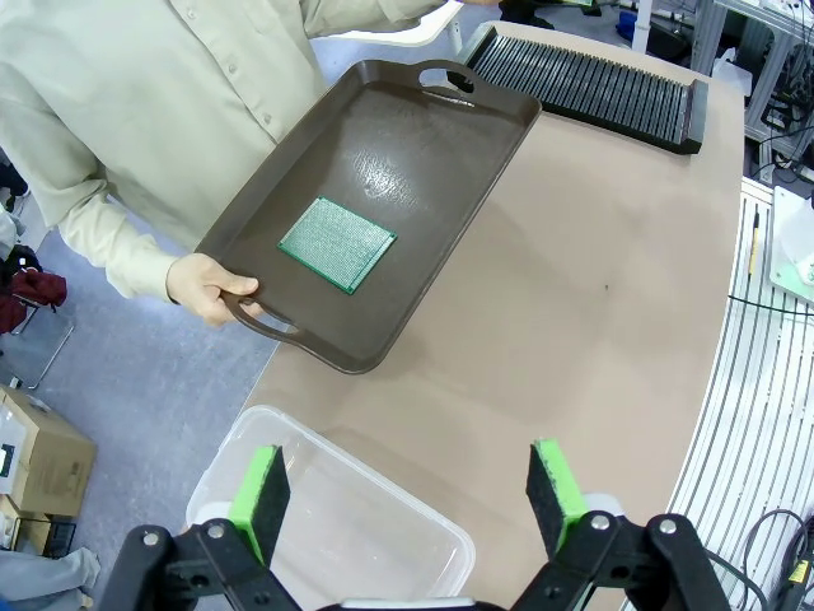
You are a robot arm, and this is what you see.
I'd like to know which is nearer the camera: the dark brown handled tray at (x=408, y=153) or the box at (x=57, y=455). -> the dark brown handled tray
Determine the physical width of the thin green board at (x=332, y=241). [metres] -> 0.081 m
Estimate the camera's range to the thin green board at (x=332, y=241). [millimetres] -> 518 mm
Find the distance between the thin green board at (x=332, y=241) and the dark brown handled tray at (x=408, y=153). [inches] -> 5.7 in
